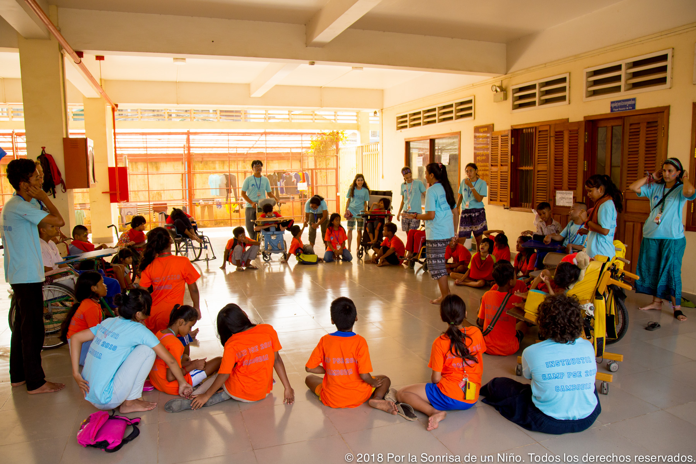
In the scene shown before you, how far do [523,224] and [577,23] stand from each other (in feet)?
10.1

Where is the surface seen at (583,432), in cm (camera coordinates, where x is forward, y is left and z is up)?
(279, -136, -116)

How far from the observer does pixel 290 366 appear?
3828 millimetres

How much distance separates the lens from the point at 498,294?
13.1 feet

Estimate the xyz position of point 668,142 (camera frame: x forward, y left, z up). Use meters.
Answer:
(5.64, -3.74, 1.05)

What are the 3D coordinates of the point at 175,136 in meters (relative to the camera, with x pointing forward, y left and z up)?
(15.16, 5.41, 2.99)

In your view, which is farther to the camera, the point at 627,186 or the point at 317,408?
the point at 627,186

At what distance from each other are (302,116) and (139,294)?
12.4 m

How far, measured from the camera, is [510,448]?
2.65m

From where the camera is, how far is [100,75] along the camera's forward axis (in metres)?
10.5

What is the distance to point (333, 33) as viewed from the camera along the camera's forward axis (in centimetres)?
659

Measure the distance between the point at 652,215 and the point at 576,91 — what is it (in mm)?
2599

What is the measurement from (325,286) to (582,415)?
166 inches

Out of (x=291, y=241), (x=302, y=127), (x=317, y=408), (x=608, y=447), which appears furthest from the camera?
(x=302, y=127)

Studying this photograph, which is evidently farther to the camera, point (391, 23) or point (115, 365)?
point (391, 23)

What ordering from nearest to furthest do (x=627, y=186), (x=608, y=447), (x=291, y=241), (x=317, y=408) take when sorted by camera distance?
1. (x=608, y=447)
2. (x=317, y=408)
3. (x=627, y=186)
4. (x=291, y=241)

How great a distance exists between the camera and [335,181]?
1625cm

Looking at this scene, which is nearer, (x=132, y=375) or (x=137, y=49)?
(x=132, y=375)

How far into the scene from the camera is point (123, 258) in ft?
18.5

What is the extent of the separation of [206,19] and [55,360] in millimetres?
4863

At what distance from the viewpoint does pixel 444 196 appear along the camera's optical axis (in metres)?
5.28

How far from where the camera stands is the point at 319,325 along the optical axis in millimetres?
4883

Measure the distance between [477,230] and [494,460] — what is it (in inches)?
202
